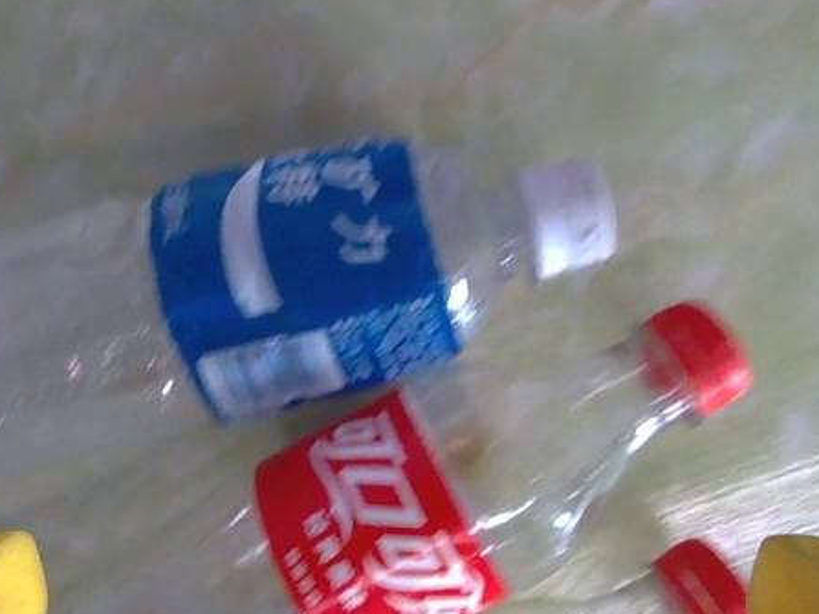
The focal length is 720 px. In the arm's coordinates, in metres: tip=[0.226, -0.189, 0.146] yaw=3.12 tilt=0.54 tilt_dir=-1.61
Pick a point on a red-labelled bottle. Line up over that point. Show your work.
Red-labelled bottle: at (378, 530)
Spot straight below the gripper: (393, 430)
Error right in the image ≈ -0.004 m
Error up in the image ≈ -0.021 m
Image right, in the arm's axes = (cos(yaw), sin(yaw)) = (cos(3.12), sin(3.12)) = (-1.000, 0.022)
Image up, in the arm's axes = (-sin(yaw), cos(yaw)) = (-0.022, -1.000)
Move = error right × image right + error up × image up = -0.004 × (-1.000, 0.022) + (-0.021) × (-0.022, -1.000) = (0.004, 0.021) m
Goal = tip + move = (0.226, -0.189) + (0.004, 0.021) = (0.230, -0.168) m
Distance to move = √(0.004² + 0.021²) = 0.021 m
Lined up before the move (within 0.02 m)? 0.021 ≥ 0.02, so no
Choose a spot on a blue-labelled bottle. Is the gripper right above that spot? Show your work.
Blue-labelled bottle: at (305, 274)
Spot straight below the gripper: (393, 430)
Error right in the image ≈ -0.021 m
Error up in the image ≈ 0.038 m
Image right, in the arm's axes = (cos(yaw), sin(yaw)) = (cos(3.12), sin(3.12)) = (-1.000, 0.022)
Image up, in the arm's axes = (-sin(yaw), cos(yaw)) = (-0.022, -1.000)
Move = error right × image right + error up × image up = -0.021 × (-1.000, 0.022) + 0.038 × (-0.022, -1.000) = (0.020, -0.038) m
Goal = tip + move = (0.226, -0.189) + (0.020, -0.038) = (0.246, -0.227) m
Distance to move = √(0.020² + (-0.038)²) = 0.043 m
Lined up (within 0.02 m)? 0.043 ≥ 0.02, so no
